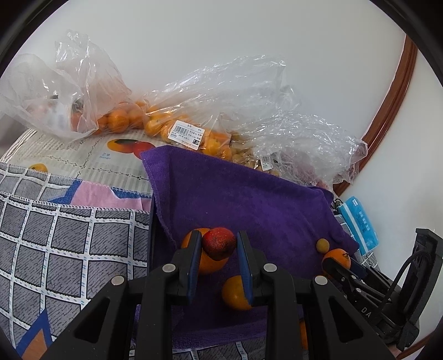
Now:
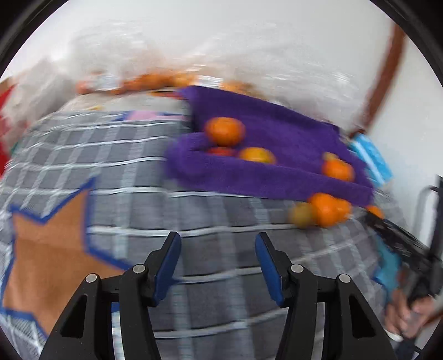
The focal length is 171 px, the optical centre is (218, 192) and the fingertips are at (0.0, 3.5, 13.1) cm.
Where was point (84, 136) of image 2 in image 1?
[18, 222]
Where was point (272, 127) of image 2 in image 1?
[258, 205]
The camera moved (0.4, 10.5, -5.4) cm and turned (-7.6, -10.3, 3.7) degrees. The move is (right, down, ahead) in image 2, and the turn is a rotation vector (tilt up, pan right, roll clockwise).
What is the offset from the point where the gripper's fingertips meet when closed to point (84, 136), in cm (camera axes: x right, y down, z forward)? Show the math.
Match in image 1: (18, 222)
Lens distortion: too large to triangulate
Estimated depth ≈ 16.6 cm
Right of the camera ≈ -17.8 cm
Down from the camera ≈ -7.4 cm
From the fingertips = (right, down, depth) - fingertips = (-17.8, -7.4, 16.6) - (0.0, 3.5, 13.1) = (-17.8, -10.9, 3.5) cm
Is that point where the fingertips would close? no
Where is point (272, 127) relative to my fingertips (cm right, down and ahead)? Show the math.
Match in image 1: (258, 205)
Lens distortion: too large to triangulate
Estimated depth ≈ 28.9 cm
Right of the camera ≈ 10.0 cm
Down from the camera ≈ -12.1 cm
From the fingertips = (right, down, depth) - fingertips = (10.0, -12.1, 28.9) - (0.0, 3.5, 13.1) = (10.0, -15.6, 15.8) cm
Is that point where the fingertips would close? no
